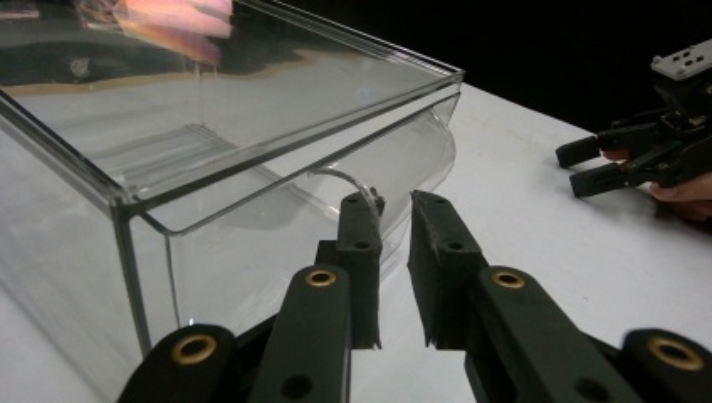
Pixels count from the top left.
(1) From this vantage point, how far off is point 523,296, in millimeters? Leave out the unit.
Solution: 65
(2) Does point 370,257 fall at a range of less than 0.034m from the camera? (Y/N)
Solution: N
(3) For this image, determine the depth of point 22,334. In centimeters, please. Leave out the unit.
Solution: 14.3
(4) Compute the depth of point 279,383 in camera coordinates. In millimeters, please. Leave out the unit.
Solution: 47
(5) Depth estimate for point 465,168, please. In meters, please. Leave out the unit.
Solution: 0.345
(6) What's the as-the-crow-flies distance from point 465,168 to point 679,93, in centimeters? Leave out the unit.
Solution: 18.0
